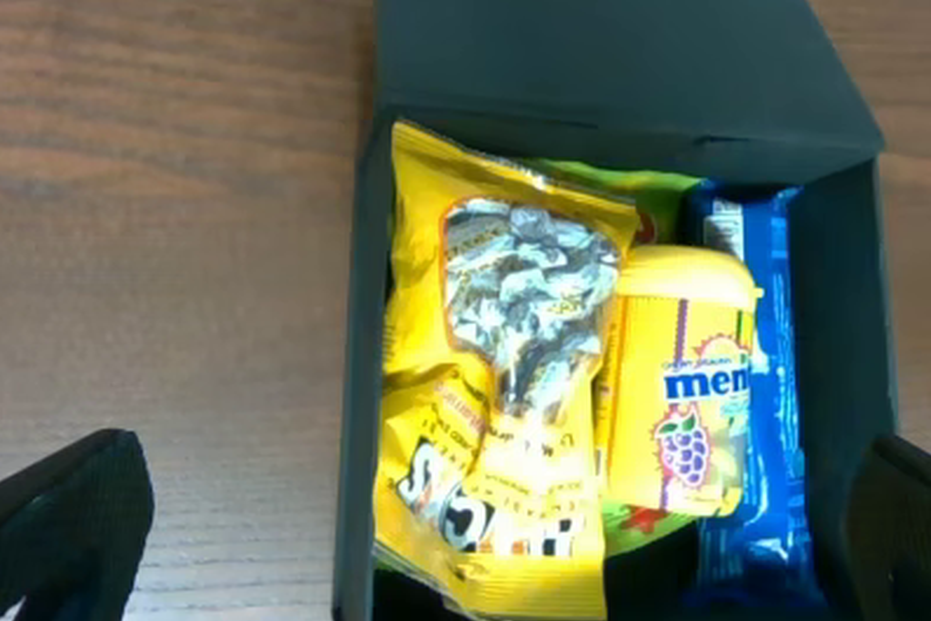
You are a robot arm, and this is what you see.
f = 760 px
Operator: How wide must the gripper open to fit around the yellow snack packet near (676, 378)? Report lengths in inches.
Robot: 2.1 inches
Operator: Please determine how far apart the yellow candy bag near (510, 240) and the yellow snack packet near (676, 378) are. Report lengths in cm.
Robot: 7.6 centimetres
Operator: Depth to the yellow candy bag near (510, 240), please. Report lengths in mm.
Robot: 258 millimetres
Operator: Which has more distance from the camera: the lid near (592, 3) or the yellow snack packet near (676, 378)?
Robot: the lid
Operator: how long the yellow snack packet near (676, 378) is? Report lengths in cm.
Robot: 9.2 centimetres
